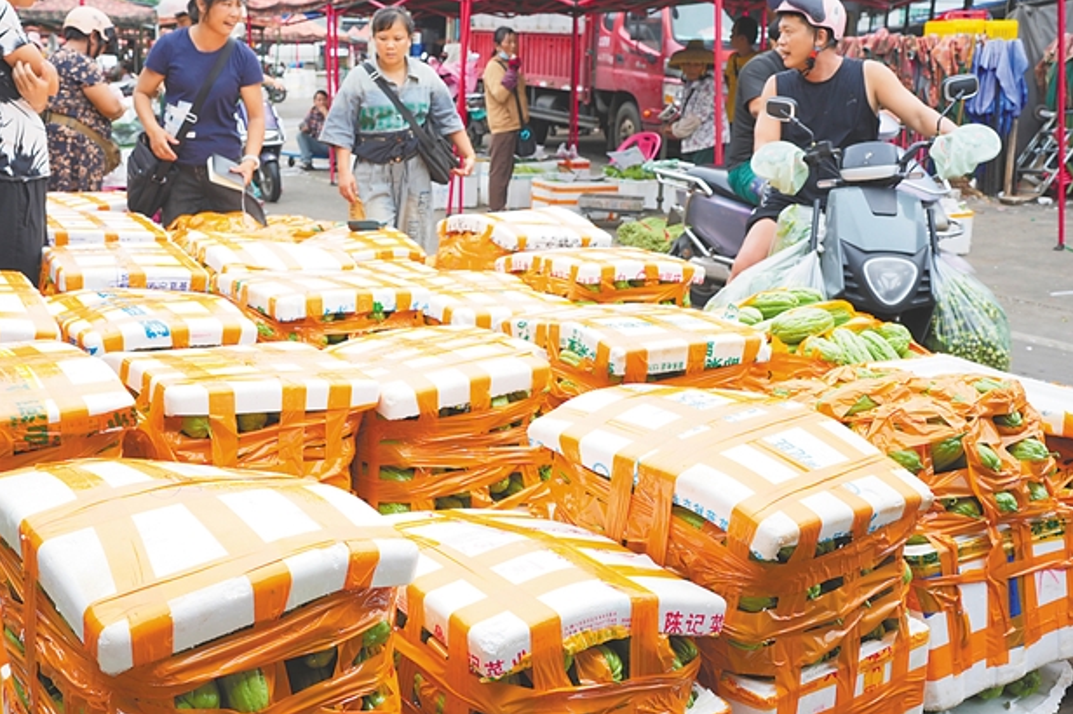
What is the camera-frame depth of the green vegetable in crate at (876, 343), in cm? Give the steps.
Edges: (858, 334), (899, 358)
Physical size parallel to the image plane ≈ 16.5 cm
Size in the image = √((899 - 858)² + (358 - 334)²) = 48 px
Focal length ≈ 1140 px
Depth = focal length · physical size / size in the image = 1140 · 16.5 / 48 = 391.9 cm
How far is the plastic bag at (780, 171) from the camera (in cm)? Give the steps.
Edges: (755, 150), (806, 181)
Physical size parallel to the image plane ≈ 26.1 cm
Size in the image = √((806 - 755)² + (181 - 150)²) = 60 px
Depth = focal length · physical size / size in the image = 1140 · 26.1 / 60 = 495.9 cm
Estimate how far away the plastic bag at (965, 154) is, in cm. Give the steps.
Edges: (934, 164), (997, 133)
Physical size parallel to the image plane ≈ 29.4 cm
Size in the image = √((997 - 934)² + (164 - 133)²) = 70 px
Depth = focal length · physical size / size in the image = 1140 · 29.4 / 70 = 478.8 cm
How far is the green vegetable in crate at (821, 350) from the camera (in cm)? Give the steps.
Edges: (800, 343), (850, 362)
Physical size parallel to the image plane ≈ 18.1 cm
Size in the image = √((850 - 800)² + (362 - 343)²) = 53 px
Depth = focal length · physical size / size in the image = 1140 · 18.1 / 53 = 389.3 cm
